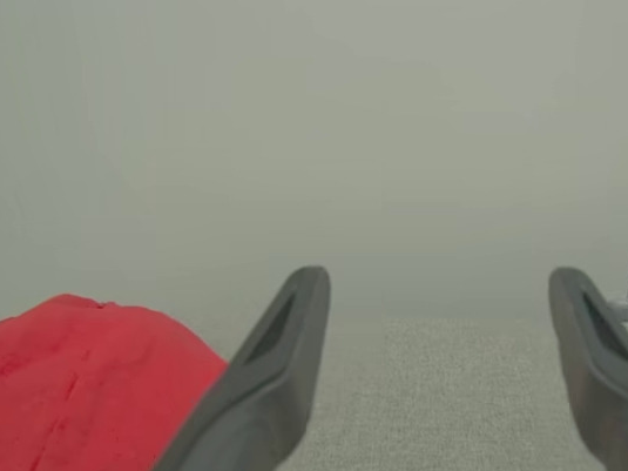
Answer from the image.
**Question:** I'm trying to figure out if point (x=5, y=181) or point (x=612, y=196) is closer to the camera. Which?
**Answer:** point (x=612, y=196)

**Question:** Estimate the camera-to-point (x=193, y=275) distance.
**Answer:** approx. 77.2 cm

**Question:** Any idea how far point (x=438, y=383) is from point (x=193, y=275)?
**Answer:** approx. 48.1 cm

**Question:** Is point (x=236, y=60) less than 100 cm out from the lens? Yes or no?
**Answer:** yes

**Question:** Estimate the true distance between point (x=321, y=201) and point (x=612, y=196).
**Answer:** approx. 34.4 cm

